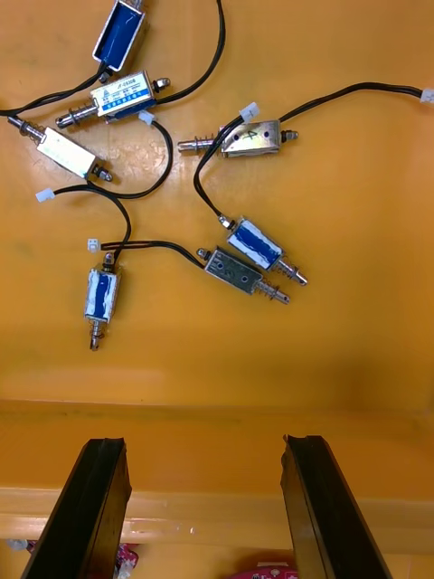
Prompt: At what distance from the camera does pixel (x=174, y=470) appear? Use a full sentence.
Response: Pixel (x=174, y=470) appears at a camera distance of 17.7 centimetres.

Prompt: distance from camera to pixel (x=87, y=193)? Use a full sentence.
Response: The depth of pixel (x=87, y=193) is 20.0 centimetres.

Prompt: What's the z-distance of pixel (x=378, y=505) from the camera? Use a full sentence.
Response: The photo places pixel (x=378, y=505) at a depth of 16.1 centimetres.

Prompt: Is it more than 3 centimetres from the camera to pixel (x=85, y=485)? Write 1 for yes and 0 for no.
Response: 1

